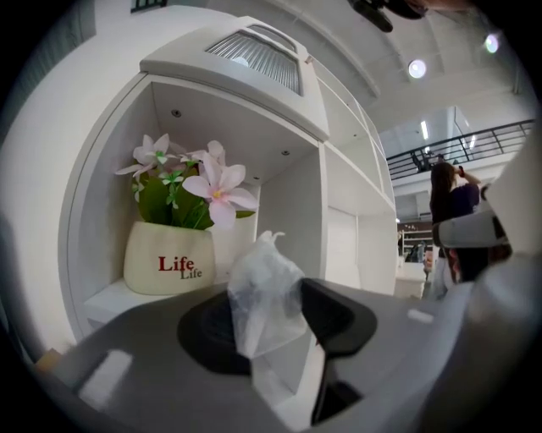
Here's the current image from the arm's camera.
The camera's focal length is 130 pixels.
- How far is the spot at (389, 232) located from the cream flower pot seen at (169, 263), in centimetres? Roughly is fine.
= 88
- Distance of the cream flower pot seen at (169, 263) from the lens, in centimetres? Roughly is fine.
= 11
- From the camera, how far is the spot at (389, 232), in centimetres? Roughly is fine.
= 56
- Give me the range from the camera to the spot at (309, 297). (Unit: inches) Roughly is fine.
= 3
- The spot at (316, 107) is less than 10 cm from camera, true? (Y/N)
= N
